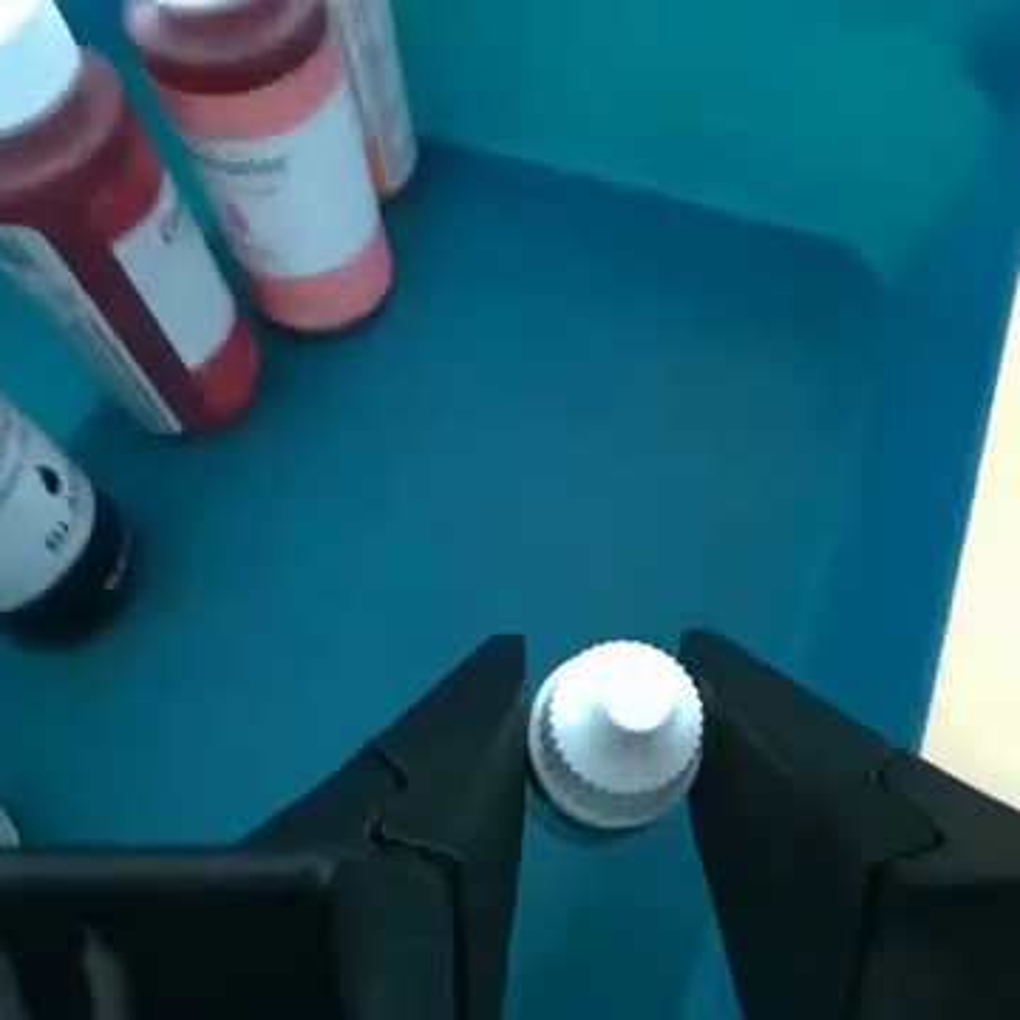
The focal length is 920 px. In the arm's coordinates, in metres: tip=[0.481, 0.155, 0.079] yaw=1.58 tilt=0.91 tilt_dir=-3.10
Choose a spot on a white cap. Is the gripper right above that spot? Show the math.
White cap: pixel (613, 721)
Spot straight below the gripper: (612, 679)
Offset right in the image ~ -0.001 m
Offset up in the image ~ -0.013 m
Image right, in the arm's axes = (cos(yaw), sin(yaw)) = (cos(1.58), sin(1.58)) = (-0.009, 1.000)
Image up, in the arm's axes = (-sin(yaw), cos(yaw)) = (-1.000, -0.009)
Move = offset right * image right + offset up * image up = -0.001 * (-0.009, 1.000) + (-0.013) * (-1.000, -0.009) = (0.013, -0.001) m
Target = tip + move = (0.481, 0.155) + (0.013, -0.001) = (0.494, 0.154) m
Length of the move = sqrt(0.013**2 + (-0.001)**2) = 0.013 m
Lined up (within 0.02 m)? 0.013 < 0.02, so yes
